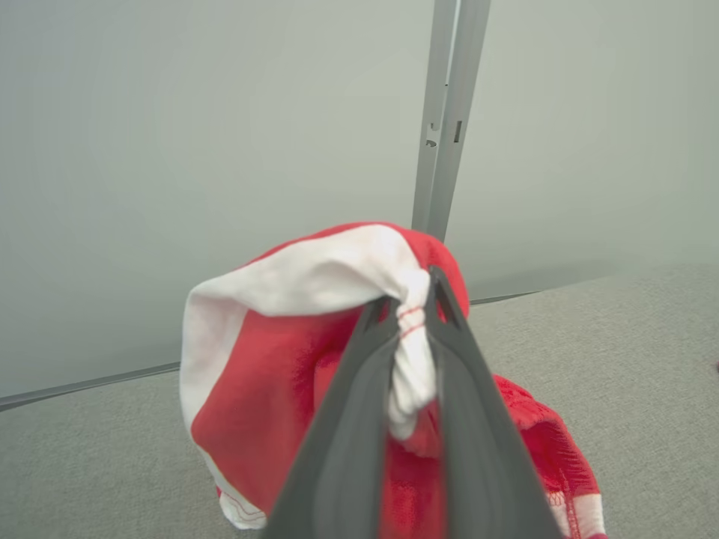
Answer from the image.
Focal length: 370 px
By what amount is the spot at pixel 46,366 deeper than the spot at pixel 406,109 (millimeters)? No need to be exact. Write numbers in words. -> one hundred forty-nine millimetres
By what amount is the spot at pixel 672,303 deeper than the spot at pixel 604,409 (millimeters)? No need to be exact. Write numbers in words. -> one hundred thirty-four millimetres
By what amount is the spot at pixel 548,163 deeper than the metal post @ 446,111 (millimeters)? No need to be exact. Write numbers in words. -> ninety-one millimetres
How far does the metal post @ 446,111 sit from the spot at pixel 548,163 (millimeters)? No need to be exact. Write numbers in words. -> two hundred thirty-four millimetres
